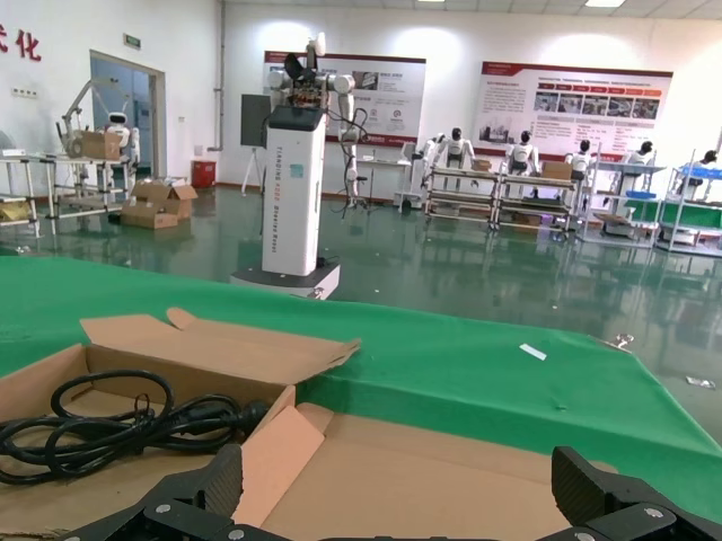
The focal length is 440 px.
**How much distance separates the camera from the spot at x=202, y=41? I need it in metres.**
about 6.46 meters

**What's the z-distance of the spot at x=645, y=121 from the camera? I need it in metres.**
about 5.84 meters

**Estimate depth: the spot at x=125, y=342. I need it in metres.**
about 0.53 meters

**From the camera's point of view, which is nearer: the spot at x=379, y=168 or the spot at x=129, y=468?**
the spot at x=129, y=468

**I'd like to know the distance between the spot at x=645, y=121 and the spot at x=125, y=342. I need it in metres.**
about 7.02 meters

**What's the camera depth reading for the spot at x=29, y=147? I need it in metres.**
about 4.58 meters

